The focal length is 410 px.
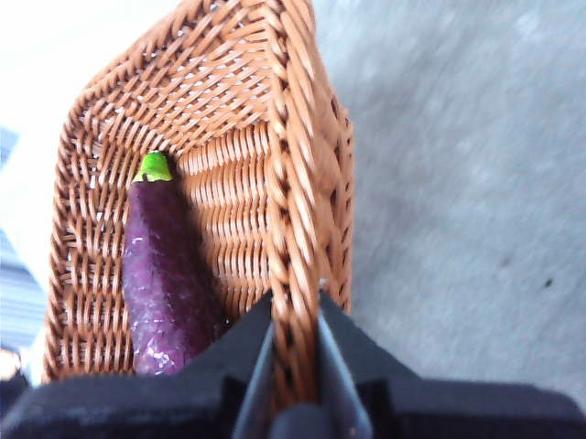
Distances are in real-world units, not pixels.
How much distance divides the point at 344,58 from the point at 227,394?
335 mm

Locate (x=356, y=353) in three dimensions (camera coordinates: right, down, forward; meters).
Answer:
(0.012, 0.030, 0.090)

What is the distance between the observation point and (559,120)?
248 millimetres

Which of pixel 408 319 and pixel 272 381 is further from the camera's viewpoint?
pixel 408 319

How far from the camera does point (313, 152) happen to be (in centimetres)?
12.0

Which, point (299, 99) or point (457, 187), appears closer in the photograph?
point (299, 99)

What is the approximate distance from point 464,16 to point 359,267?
199mm

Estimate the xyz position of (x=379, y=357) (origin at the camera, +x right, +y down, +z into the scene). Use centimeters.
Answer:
(1.7, 3.0, 8.9)

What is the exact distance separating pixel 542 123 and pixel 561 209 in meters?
0.057

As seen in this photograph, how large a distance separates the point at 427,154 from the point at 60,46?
0.694m

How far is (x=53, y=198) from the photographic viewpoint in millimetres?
253

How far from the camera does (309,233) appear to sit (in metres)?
0.115

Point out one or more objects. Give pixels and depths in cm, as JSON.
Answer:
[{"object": "basket", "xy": [229, 101], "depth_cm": 23.0}, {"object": "purple eggplant", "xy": [165, 275], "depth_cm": 20.9}]

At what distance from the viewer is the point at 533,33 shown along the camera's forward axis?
272mm

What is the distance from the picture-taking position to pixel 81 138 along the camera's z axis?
264mm

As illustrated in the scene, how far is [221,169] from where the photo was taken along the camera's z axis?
0.801 feet

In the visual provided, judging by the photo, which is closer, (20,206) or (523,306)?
(523,306)

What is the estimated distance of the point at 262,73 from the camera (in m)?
0.208
